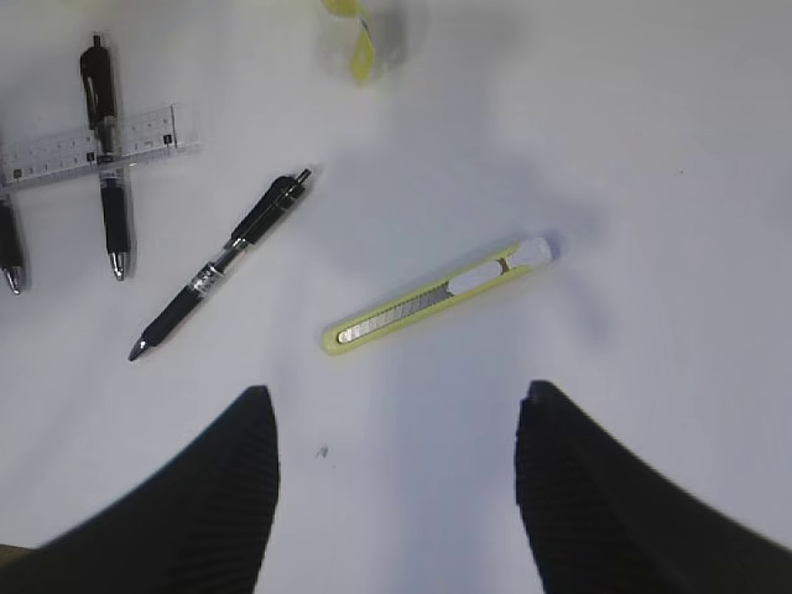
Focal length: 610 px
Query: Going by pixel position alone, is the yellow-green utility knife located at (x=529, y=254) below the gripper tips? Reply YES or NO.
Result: NO.
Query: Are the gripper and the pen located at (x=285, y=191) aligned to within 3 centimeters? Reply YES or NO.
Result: NO.
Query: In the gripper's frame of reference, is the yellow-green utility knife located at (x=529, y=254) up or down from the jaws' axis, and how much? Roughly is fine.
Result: Down by 4 centimeters.
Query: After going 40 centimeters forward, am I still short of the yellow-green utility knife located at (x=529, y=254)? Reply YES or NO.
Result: NO.
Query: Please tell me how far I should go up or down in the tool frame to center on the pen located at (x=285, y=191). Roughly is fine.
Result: Down by 2 centimeters.
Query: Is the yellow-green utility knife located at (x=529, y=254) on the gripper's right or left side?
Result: Right.
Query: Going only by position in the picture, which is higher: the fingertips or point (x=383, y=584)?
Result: The fingertips.
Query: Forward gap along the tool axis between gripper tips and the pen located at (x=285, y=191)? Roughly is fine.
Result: 22 centimeters.
